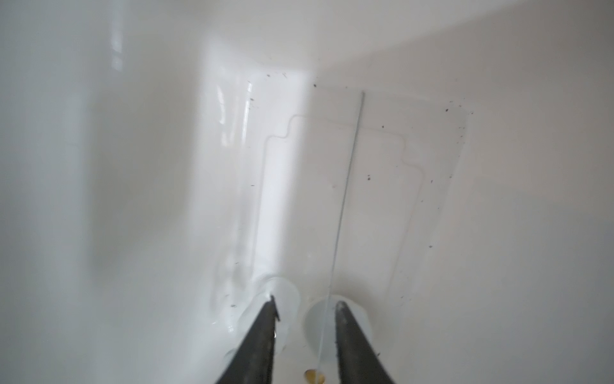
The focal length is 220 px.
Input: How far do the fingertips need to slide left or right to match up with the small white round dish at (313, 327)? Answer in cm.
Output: Right 1.0 centimeters
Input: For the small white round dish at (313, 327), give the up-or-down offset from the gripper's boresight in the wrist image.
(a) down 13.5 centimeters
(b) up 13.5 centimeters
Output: (a) down 13.5 centimeters
